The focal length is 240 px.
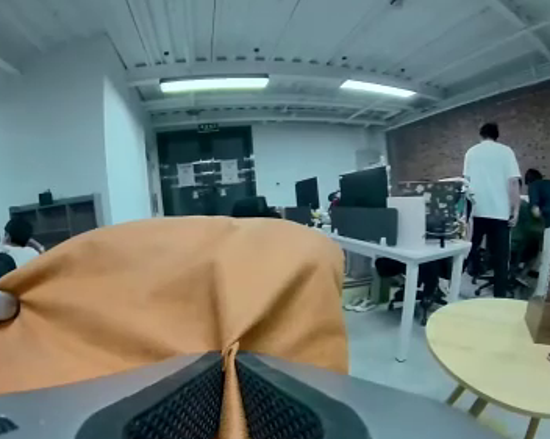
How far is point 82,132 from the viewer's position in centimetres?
152.6

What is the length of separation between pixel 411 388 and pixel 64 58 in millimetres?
3649

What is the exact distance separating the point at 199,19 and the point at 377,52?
6.945 feet

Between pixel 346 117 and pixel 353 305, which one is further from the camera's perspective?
pixel 346 117

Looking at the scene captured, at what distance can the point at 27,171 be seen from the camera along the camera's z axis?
1.362 m

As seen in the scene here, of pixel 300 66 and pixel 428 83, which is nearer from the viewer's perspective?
pixel 300 66

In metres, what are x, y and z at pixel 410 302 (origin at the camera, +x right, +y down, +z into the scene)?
(0.836, 0.483, 1.340)

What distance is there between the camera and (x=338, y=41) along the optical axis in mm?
2389

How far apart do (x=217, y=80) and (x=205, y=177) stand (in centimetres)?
203.3

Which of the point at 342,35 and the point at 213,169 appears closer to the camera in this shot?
the point at 342,35

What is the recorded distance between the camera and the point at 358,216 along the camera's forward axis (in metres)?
1.759

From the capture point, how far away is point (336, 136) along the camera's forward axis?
4.662m

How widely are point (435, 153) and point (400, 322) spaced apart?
11.036ft

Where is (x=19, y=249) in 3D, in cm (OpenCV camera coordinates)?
(-146.1, 14.7, 88.3)

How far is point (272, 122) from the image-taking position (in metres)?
4.275

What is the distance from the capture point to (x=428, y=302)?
1.956 m

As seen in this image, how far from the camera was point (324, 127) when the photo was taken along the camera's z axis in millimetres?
4586

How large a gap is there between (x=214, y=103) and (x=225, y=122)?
0.673 metres

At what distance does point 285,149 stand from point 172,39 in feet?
8.899

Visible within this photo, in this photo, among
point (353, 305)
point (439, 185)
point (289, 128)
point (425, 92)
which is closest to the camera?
point (439, 185)

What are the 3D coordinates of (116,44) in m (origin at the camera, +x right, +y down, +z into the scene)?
(-1.477, -1.802, 1.746)

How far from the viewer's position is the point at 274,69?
2684 millimetres

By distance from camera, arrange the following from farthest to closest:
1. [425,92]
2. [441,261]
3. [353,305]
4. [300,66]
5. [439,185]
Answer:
[425,92] → [300,66] → [353,305] → [441,261] → [439,185]
